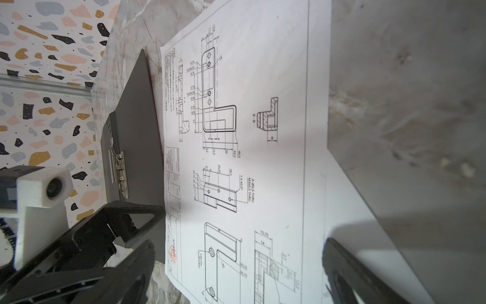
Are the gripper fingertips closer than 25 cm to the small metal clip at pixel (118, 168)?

No.

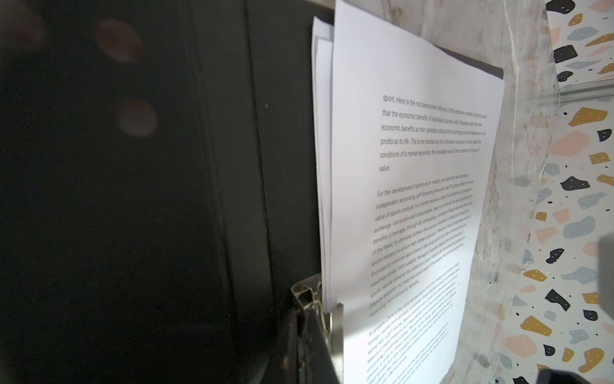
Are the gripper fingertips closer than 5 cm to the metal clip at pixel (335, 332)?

Yes.

